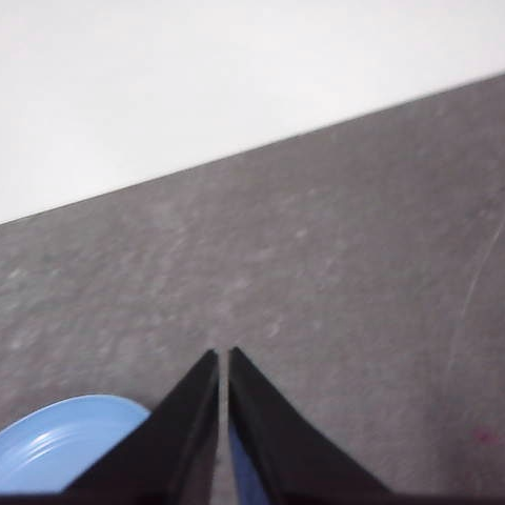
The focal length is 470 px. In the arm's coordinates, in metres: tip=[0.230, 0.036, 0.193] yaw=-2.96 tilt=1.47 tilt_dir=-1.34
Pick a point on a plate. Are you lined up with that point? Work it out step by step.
Plate: at (49, 447)
Spot straight below the gripper: below the image
Error right in the image ≈ -0.203 m
Error up in the image ≈ 0.152 m
Image right, in the arm's axes = (cos(yaw), sin(yaw)) = (cos(-2.96), sin(-2.96)) = (-0.984, -0.181)
Image up, in the arm's axes = (-sin(yaw), cos(yaw)) = (0.181, -0.984)
Move = error right × image right + error up × image up = -0.203 × (-0.984, -0.181) + 0.152 × (0.181, -0.984) = (0.227, -0.113) m
Target = tip + move = (0.230, 0.036) + (0.227, -0.113) = (0.457, -0.077) m
Distance to move = √(0.227² + (-0.113)²) = 0.254 m
Lined up (within 0.02 m)? 0.254 ≥ 0.02, so no
